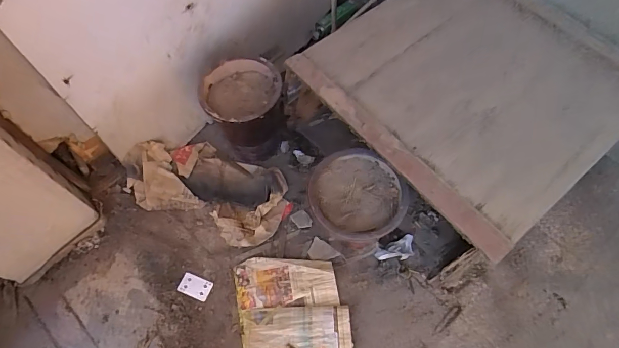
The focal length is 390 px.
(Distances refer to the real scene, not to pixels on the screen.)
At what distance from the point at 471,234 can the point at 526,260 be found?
55.2cm

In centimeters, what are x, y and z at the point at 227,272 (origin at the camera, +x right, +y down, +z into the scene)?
(-25.8, 31.1, 121.7)

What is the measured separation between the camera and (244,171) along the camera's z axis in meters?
1.370

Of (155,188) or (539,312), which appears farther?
(155,188)

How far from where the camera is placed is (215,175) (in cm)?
137.2

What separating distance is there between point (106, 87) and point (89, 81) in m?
0.049

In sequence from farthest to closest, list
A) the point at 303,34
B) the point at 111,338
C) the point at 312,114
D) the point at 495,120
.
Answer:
the point at 303,34
the point at 312,114
the point at 111,338
the point at 495,120

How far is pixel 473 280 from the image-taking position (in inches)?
47.23

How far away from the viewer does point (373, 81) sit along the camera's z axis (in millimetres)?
1010

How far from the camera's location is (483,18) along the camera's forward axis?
1127mm

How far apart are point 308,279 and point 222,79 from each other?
684 mm

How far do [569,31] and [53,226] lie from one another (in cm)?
156.0

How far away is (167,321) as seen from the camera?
115.4 centimetres

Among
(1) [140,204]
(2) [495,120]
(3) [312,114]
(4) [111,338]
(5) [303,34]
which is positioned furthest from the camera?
(5) [303,34]

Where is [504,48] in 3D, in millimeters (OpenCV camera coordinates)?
(551, -353, 1093)

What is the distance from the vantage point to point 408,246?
1221 mm

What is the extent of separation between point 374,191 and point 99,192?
95.5cm

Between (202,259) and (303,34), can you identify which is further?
(303,34)

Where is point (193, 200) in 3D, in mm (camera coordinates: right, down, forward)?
(-398, 91, 1328)

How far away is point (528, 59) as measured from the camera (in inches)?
42.41

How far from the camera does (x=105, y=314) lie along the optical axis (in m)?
1.167

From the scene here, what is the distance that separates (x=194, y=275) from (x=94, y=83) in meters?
0.638

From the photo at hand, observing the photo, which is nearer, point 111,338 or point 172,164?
point 111,338
